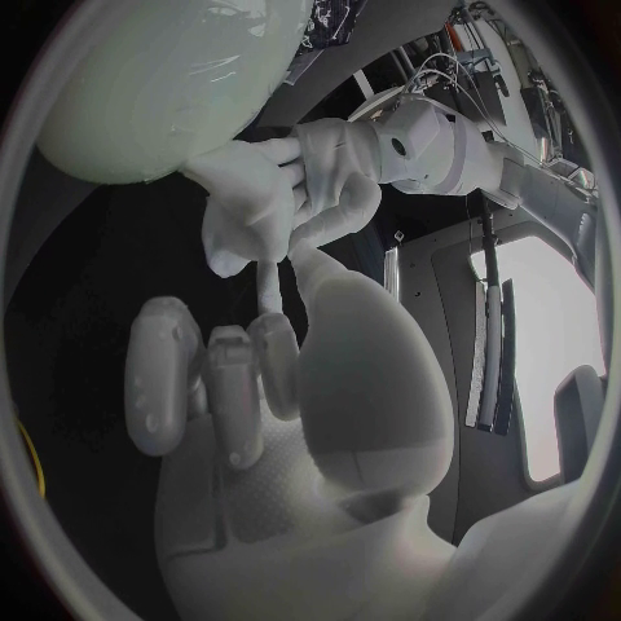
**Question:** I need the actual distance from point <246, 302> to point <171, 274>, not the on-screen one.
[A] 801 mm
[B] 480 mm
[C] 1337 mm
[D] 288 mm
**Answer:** [D]

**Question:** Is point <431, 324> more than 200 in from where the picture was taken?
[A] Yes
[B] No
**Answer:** [B]

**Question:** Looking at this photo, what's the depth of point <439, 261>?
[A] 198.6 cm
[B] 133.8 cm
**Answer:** [A]

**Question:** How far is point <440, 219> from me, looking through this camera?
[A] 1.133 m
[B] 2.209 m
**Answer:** [B]

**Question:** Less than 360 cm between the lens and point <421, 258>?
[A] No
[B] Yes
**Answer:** [B]

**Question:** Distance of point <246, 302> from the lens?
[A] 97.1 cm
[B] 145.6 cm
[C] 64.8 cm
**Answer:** [C]

